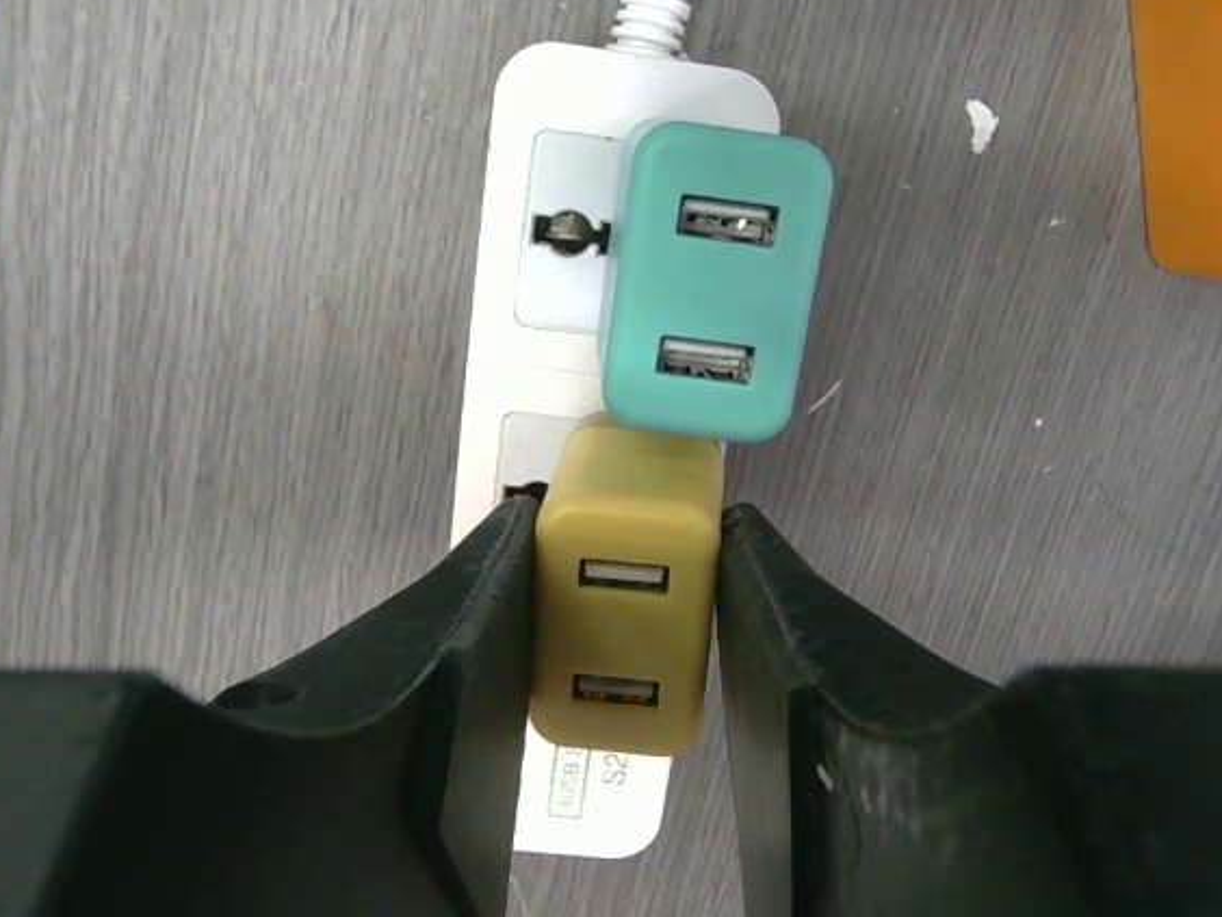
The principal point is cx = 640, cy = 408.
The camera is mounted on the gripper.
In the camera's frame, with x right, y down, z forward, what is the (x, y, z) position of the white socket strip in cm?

[-1.0, -5.1, 15.2]

